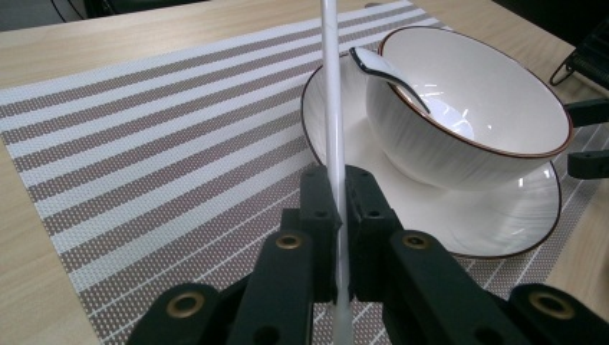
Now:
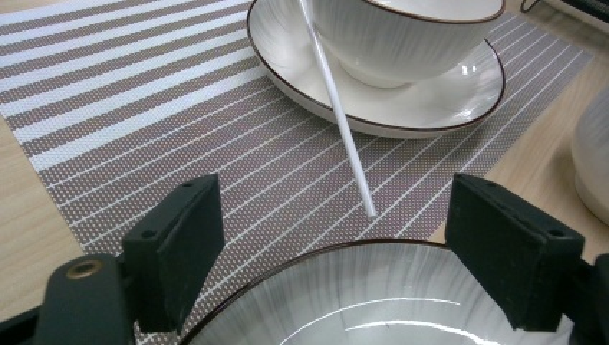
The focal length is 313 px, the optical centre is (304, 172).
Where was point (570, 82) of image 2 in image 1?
hidden
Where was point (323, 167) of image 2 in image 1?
hidden
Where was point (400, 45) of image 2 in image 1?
[471, 171]
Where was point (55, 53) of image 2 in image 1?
[96, 134]
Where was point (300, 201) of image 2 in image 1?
[358, 328]
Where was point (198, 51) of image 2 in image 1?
[242, 131]
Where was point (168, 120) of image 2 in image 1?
[216, 220]
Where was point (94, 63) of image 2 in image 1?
[136, 147]
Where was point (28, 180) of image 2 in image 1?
[70, 302]
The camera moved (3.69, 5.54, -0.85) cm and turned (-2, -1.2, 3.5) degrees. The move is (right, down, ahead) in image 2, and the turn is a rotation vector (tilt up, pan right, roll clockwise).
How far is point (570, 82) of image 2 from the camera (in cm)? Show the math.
Same point in image 1: hidden, so can't triangulate
Depth ~ 28.5 cm
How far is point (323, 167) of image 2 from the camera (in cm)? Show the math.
Same point in image 1: hidden, so can't triangulate
Depth ~ 18.3 cm
